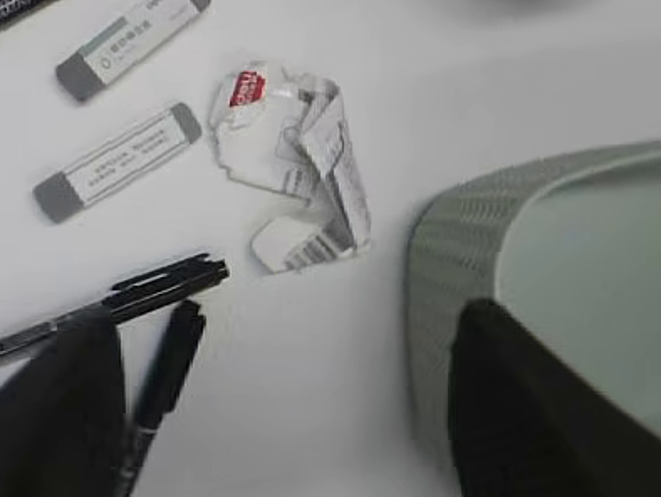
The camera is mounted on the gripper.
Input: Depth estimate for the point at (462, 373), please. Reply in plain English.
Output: In this image, the depth of the point at (462, 373) is roughly 4.6 in.
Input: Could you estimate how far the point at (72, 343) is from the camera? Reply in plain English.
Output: In this image, the depth of the point at (72, 343) is roughly 4.1 in.
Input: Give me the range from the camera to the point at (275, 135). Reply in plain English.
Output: The depth at the point at (275, 135) is 12.8 in.
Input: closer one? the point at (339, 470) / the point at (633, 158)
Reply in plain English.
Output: In the depth comparison of the point at (339, 470) and the point at (633, 158), the closer one is the point at (633, 158).
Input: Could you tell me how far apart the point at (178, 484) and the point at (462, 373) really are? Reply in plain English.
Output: As the crow flies, the point at (178, 484) to the point at (462, 373) is 9.5 in.
